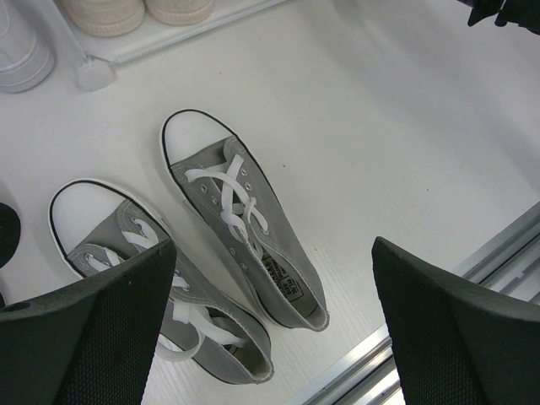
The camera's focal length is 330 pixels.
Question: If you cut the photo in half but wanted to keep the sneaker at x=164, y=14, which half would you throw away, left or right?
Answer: Right

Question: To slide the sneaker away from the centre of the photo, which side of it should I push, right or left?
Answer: Right

